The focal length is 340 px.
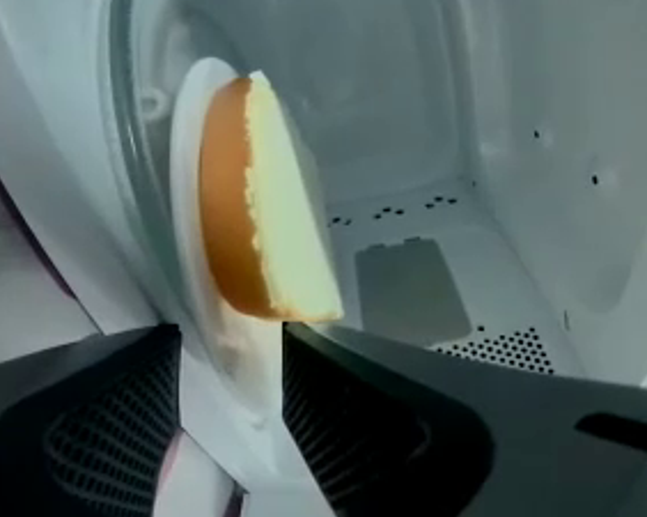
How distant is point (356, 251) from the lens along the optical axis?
30.8 cm

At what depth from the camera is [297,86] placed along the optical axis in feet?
0.872

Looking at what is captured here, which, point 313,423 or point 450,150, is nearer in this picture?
point 313,423

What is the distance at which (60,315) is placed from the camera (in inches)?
3.69

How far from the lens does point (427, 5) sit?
0.243 metres

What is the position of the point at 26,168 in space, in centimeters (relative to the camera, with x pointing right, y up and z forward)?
(-7.1, 1.8, 6.2)

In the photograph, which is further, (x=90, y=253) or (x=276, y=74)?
(x=276, y=74)

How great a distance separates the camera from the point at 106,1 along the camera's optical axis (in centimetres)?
6.7

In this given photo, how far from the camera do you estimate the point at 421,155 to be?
1.087 feet

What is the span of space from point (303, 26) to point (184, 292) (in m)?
0.236

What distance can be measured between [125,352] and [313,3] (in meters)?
0.273

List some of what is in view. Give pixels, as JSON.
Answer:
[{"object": "food", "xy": [253, 198]}, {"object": "white plate", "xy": [189, 168]}]

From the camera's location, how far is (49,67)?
53mm

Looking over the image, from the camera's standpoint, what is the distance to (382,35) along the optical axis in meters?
0.253

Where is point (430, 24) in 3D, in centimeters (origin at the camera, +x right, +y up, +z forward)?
(10.2, 18.8, 25.4)

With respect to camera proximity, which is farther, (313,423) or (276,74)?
(276,74)

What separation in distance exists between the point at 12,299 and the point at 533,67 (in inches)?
11.76

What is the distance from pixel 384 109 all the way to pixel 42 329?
298 millimetres
